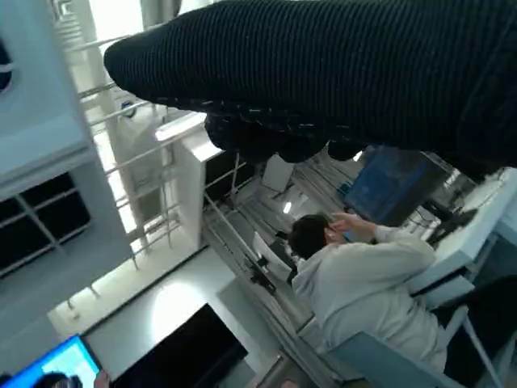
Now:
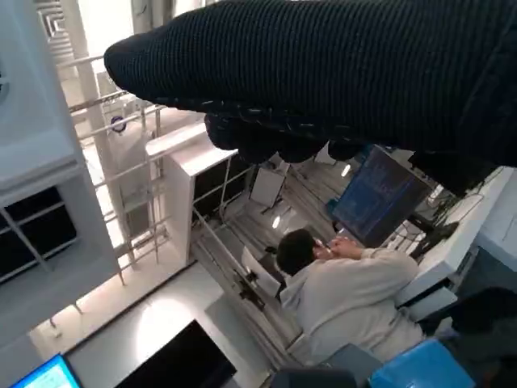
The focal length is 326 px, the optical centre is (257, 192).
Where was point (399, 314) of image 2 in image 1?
[415, 302]
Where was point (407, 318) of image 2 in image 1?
[423, 306]
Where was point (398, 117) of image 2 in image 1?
on the gripper
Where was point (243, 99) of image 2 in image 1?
on the gripper
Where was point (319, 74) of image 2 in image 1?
on the gripper
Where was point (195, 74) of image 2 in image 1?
on the gripper
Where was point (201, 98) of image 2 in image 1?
on the gripper
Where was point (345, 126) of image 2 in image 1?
on the gripper
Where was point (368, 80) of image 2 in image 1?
on the gripper
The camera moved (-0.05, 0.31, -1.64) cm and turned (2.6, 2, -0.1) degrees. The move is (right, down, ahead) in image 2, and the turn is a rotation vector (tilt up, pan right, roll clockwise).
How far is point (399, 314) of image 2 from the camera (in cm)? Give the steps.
In image 1: (415, 302)
Lens distortion: small
With the camera's turn undone = (415, 302) rotated by (-2.6, -2, 0.1) degrees = (403, 317)
Parallax in x = 403 − 399 = 4 px, too small to triangulate
Estimated depth ≈ 108.7 cm
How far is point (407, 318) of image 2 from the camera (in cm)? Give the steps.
In image 1: (423, 306)
Lens distortion: small
With the camera's turn undone = (423, 306) rotated by (-2.6, -2, 0.1) degrees = (411, 321)
Parallax in x = 411 − 407 = 4 px, too small to triangulate
Estimated depth ≈ 108.9 cm
